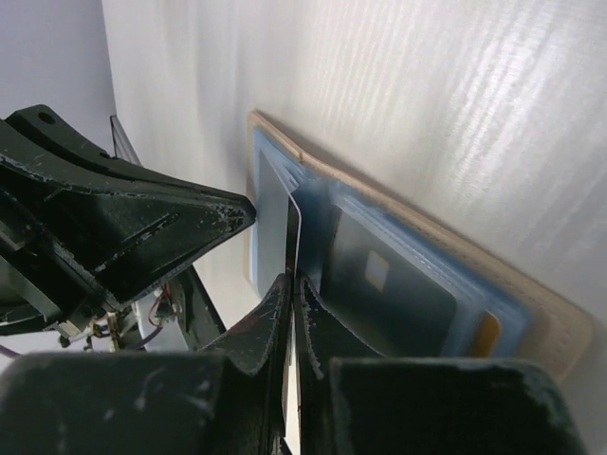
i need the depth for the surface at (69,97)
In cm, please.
56.4

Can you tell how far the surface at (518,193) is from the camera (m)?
0.082

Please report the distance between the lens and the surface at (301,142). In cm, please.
15.2

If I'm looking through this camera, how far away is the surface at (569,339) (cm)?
7.8

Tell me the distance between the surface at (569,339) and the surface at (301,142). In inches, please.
4.4

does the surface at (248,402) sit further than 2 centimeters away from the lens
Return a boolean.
True

